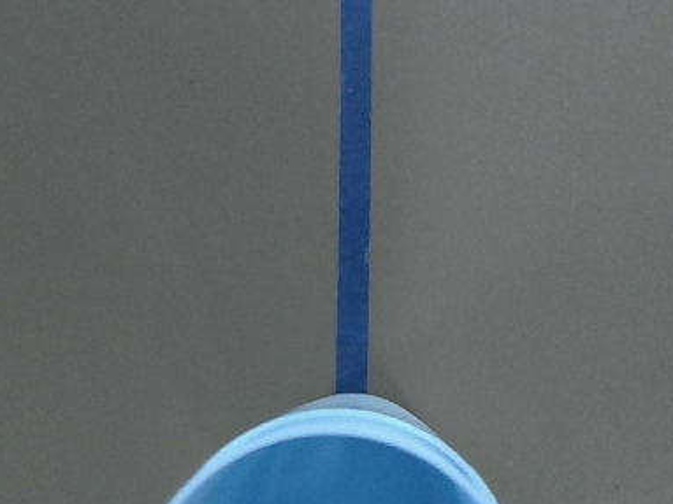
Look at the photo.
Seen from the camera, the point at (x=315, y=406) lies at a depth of 25.2 cm.
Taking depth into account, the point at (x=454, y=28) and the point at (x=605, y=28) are 4.9 cm apart.
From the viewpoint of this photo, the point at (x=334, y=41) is 25.5 cm away.
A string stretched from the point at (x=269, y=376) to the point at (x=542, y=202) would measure 10.1 cm.
